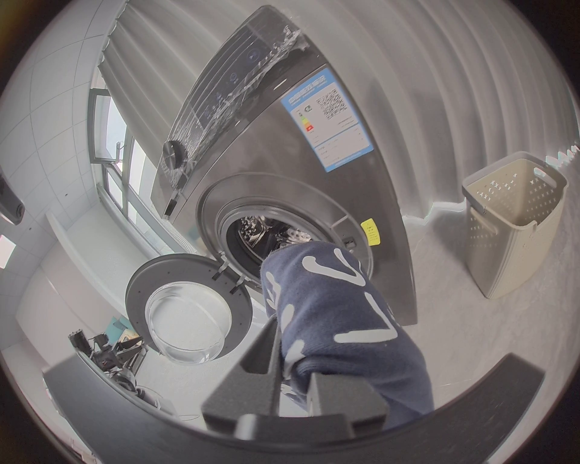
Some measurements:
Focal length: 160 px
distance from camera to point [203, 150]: 22.7 cm
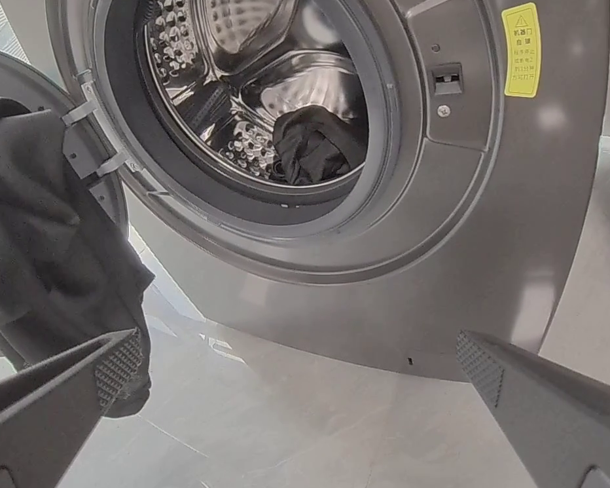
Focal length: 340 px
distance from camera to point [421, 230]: 28.8 cm
